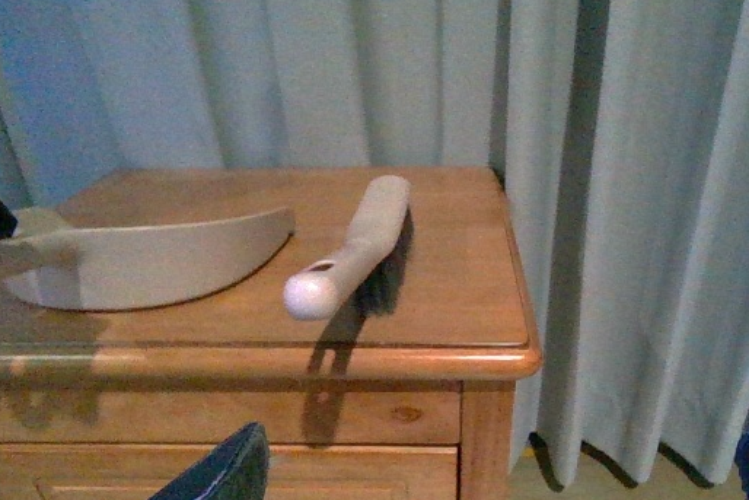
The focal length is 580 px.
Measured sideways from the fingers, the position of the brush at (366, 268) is 2.3 inches to the left.
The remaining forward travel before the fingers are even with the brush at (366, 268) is 9.0 inches.
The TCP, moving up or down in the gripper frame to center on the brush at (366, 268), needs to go 3.0 inches down.
